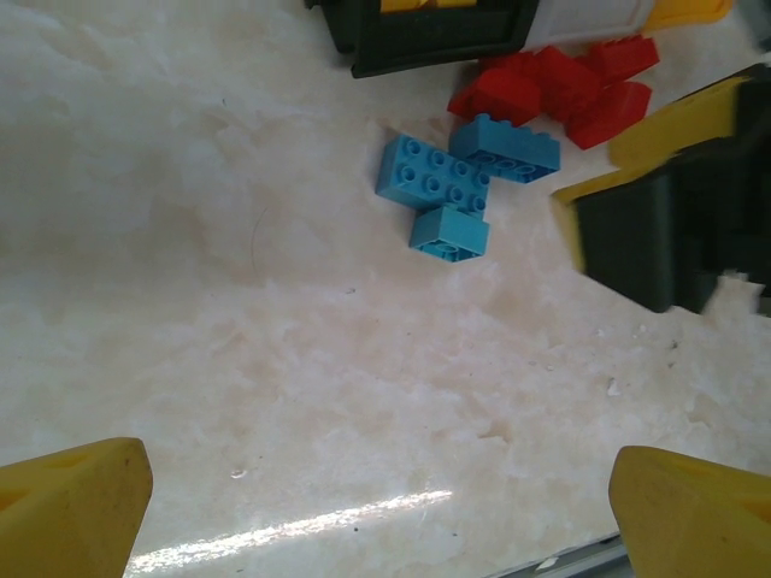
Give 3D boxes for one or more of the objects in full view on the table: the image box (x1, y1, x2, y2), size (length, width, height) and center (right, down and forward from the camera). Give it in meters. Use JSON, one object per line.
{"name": "blue toy brick", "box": [410, 207, 490, 263], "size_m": [0.035, 0.020, 0.032], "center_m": [0.034, -0.029, 0.273]}
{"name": "blue toy brick", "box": [376, 135, 490, 219], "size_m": [0.065, 0.034, 0.024], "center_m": [0.027, -0.060, 0.277]}
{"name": "red toy brick", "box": [471, 69, 541, 126], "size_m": [0.047, 0.024, 0.031], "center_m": [0.068, -0.116, 0.299]}

